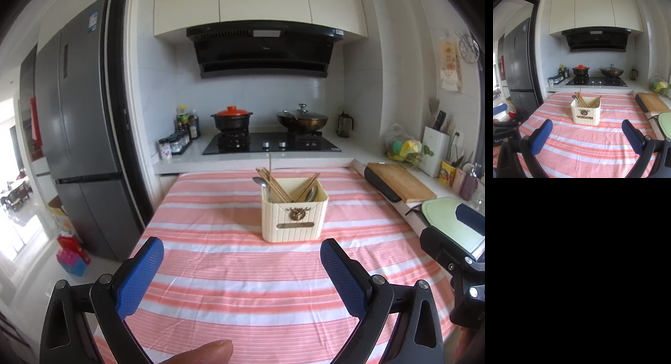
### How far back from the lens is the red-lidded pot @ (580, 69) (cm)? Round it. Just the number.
108

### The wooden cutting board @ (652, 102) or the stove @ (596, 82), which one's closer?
wooden cutting board

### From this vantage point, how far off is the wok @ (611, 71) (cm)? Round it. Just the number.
94

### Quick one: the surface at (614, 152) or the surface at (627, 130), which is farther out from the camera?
surface at (614, 152)

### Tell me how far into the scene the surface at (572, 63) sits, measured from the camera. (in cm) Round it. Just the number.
142

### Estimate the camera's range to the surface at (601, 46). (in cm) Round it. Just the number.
113

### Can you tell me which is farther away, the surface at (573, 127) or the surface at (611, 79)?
surface at (611, 79)

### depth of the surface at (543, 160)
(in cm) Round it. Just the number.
24

